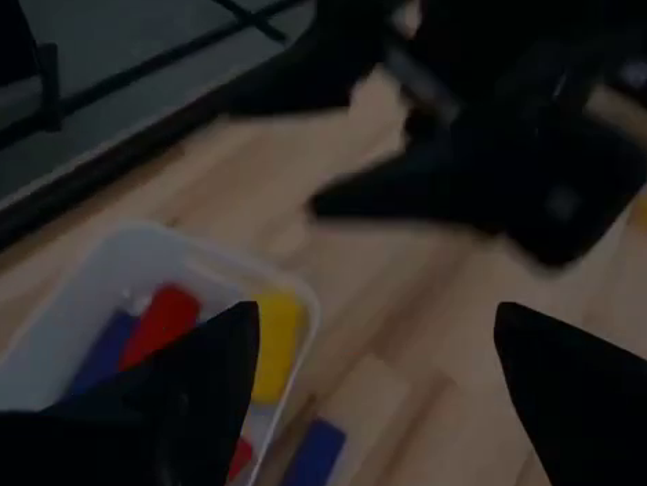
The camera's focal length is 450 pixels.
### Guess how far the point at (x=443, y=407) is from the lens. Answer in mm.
It's roughly 317 mm from the lens.

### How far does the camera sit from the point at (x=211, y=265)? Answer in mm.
The point at (x=211, y=265) sits about 283 mm away.

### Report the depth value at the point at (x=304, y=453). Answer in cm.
Depth: 27.6 cm.

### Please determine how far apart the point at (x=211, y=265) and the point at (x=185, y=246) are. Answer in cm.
Estimated: 2.0 cm.

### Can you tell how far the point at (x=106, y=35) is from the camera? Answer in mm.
The camera is 1736 mm from the point at (x=106, y=35).

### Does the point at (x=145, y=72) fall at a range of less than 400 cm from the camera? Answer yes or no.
Yes

